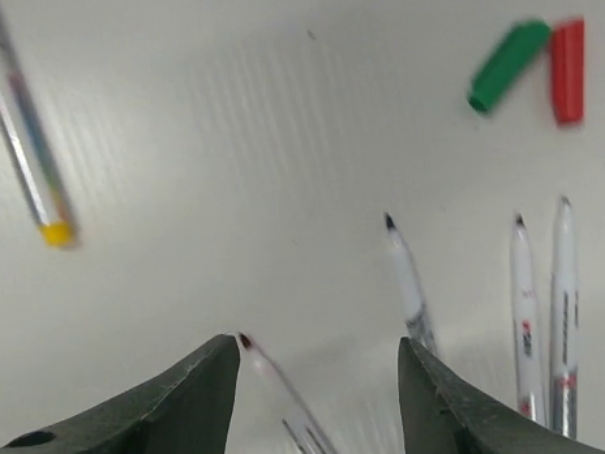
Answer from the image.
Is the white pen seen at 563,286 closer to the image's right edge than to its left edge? yes
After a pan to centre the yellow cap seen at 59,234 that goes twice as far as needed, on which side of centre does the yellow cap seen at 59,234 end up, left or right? right
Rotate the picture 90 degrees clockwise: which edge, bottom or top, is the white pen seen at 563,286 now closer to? bottom
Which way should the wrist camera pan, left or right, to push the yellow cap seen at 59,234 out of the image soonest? right
